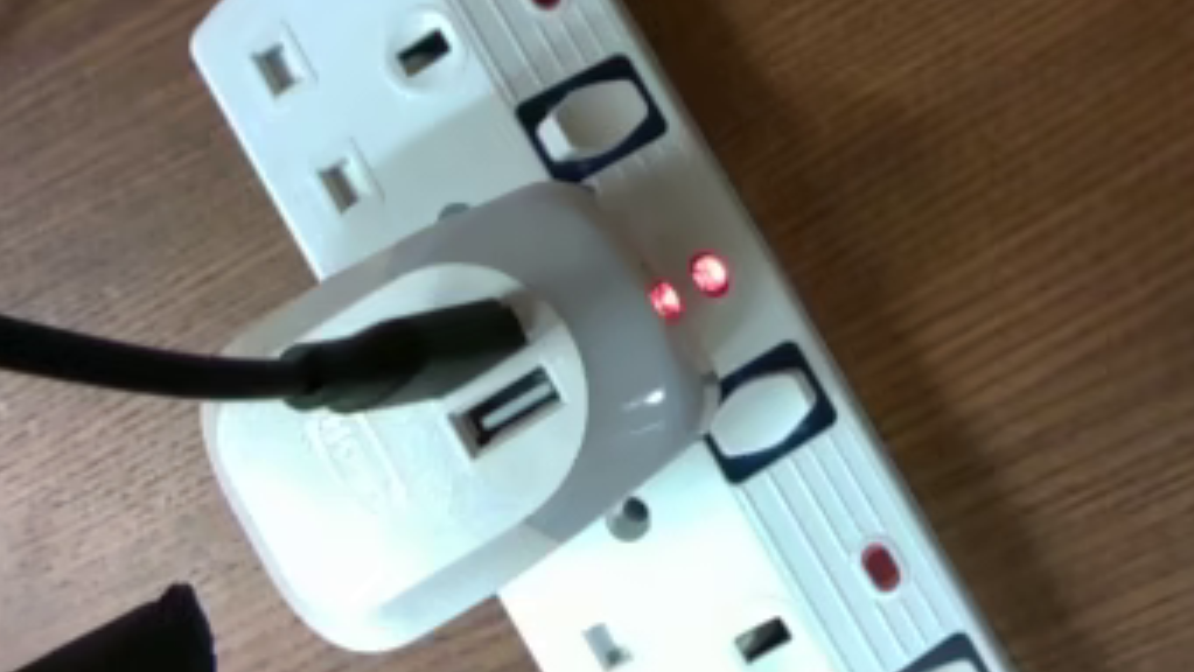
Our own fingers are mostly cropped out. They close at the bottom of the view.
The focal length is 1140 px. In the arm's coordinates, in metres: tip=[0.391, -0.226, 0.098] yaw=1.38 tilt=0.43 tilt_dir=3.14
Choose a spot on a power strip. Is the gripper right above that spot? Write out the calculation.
Power strip: at (751, 628)
Going straight down, the gripper lands at: (806, 464)
Error right in the image ≈ -0.008 m
Error up in the image ≈ -0.026 m
Image right, in the arm's axes = (cos(yaw), sin(yaw)) = (cos(1.38), sin(1.38)) = (0.190, 0.982)
Image up, in the arm's axes = (-sin(yaw), cos(yaw)) = (-0.982, 0.190)
Move = error right · image right + error up · image up = -0.008 · (0.190, 0.982) + (-0.026) · (-0.982, 0.190) = (0.024, -0.013) m
Target = tip + move = (0.391, -0.226) + (0.024, -0.013) = (0.415, -0.239) m
Length of the move = √(0.024² + (-0.013)²) = 0.027 m
Lined up (within 0.02 m)? 0.027 ≥ 0.02, so no
